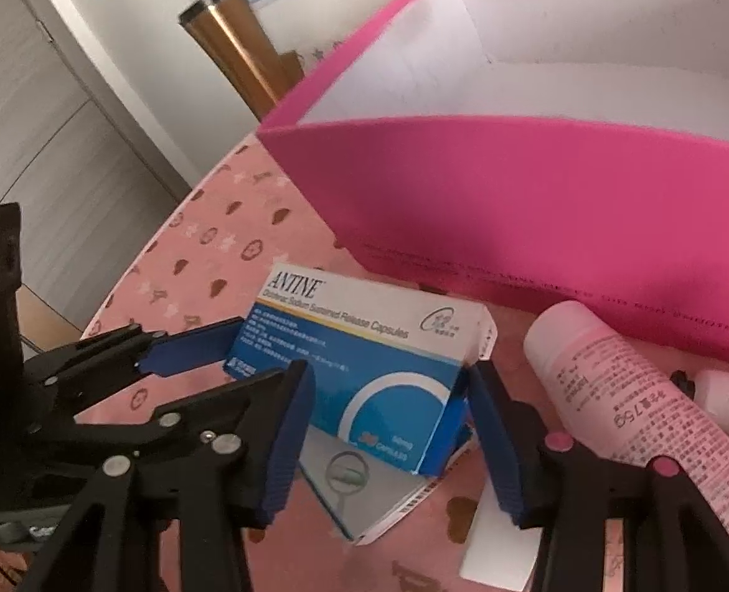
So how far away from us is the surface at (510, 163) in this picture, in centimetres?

9 centimetres

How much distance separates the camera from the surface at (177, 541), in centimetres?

17 centimetres

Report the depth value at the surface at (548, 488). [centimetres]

6 centimetres

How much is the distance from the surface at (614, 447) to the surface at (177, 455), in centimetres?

13 centimetres

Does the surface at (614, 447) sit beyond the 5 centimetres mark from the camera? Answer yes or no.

yes

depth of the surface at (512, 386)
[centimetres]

15 centimetres

